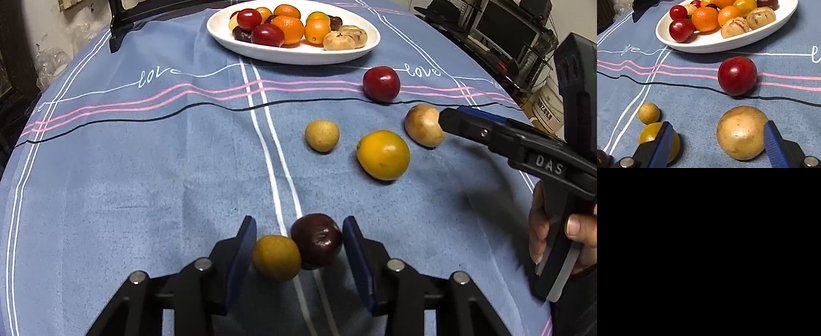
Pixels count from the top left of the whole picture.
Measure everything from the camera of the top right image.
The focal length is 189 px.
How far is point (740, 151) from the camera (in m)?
0.135
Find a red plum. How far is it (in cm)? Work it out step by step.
Pixel: (737, 75)
Endpoints: (717, 80), (757, 73)
Apparent size = √((757 - 717)² + (80 - 73)²) = 41 px
Actual size ≈ 4.1 cm
Distance from the camera = focal length × actual size / apparent size = 189 × 4.1 / 41 = 18.9 cm
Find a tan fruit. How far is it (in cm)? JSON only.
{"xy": [740, 132], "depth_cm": 13.8}
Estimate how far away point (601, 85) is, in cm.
30.0
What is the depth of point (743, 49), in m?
0.258
